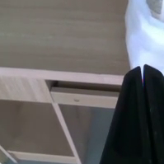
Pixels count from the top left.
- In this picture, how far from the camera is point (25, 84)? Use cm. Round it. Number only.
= 60
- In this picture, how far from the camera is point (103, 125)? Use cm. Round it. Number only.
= 125
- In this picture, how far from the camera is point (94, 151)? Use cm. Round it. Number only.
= 119
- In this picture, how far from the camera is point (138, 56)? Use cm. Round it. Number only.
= 42
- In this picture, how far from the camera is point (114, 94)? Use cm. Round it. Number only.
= 59
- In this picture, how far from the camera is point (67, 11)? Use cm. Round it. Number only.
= 60
